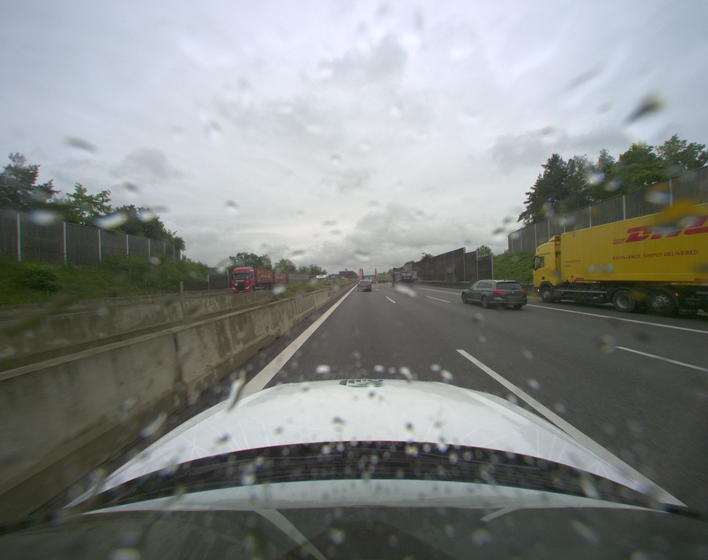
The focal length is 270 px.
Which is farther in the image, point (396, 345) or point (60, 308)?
point (60, 308)

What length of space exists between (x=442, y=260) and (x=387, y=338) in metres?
49.6

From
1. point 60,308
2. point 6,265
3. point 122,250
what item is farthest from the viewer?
point 122,250

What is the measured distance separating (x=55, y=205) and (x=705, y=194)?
203ft

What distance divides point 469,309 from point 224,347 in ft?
38.1

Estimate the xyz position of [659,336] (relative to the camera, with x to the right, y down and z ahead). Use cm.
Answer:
(773, 142, 673)

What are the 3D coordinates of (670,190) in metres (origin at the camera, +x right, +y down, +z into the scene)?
(26.41, -7.33, 22.05)

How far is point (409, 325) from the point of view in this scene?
8.86 metres

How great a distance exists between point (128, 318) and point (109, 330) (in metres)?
0.64

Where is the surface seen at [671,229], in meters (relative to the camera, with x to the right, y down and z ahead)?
(11.68, -1.83, 9.73)

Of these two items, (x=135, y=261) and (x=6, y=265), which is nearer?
(x=6, y=265)

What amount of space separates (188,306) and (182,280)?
37.2 meters

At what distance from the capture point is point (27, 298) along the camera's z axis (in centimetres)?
2281

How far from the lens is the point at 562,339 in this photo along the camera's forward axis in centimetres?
656

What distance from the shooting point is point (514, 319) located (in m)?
9.78

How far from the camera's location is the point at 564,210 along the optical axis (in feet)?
124

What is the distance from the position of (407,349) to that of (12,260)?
38.2 meters

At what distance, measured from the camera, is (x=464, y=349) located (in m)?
5.66

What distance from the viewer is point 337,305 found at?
16179mm

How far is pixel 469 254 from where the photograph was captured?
39.7 metres

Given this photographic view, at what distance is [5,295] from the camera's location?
71.3 feet

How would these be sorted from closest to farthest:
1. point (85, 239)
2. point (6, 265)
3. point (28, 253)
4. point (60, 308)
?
point (60, 308), point (6, 265), point (28, 253), point (85, 239)

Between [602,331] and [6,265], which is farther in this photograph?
[6,265]
